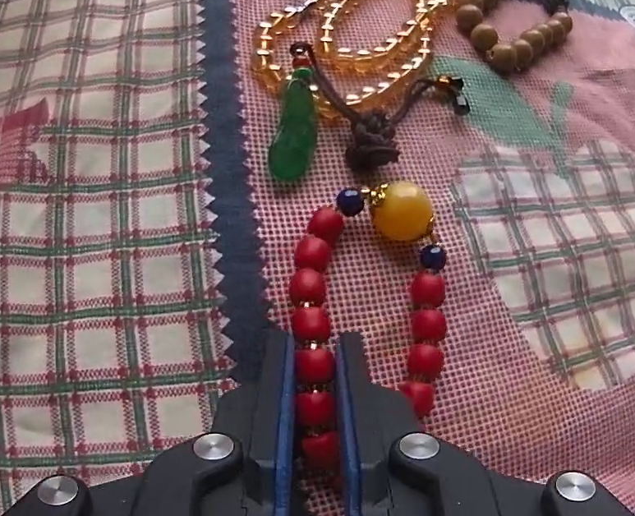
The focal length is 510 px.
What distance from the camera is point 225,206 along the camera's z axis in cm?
13.9

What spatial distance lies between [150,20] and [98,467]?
0.143 m

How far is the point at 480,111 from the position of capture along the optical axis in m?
0.176

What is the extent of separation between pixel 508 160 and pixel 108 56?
142 millimetres

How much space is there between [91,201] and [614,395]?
0.561ft

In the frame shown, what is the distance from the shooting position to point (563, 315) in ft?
0.496

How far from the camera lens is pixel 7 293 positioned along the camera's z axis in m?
0.115

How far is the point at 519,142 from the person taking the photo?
0.175m

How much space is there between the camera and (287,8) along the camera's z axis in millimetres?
170

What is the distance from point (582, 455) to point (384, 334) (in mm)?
75

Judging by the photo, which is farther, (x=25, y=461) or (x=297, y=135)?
(x=297, y=135)

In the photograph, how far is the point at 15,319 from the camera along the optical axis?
11.4 cm

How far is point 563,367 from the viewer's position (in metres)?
0.143

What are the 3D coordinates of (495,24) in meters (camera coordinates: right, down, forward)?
(0.081, -0.103, 0.200)

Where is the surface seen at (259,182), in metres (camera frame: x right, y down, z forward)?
(-0.017, -0.022, 0.145)

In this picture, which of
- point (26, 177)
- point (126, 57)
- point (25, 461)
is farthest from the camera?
point (126, 57)

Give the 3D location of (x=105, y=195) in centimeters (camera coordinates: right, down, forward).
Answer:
(-5.9, -1.7, 13.3)

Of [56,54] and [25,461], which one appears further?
[56,54]

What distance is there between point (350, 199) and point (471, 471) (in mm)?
86

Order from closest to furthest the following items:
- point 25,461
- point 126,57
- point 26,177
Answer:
point 25,461 → point 26,177 → point 126,57

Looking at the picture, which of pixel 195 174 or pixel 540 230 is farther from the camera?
pixel 540 230

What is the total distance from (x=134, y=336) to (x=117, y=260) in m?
0.021

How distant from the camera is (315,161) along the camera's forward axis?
0.152m
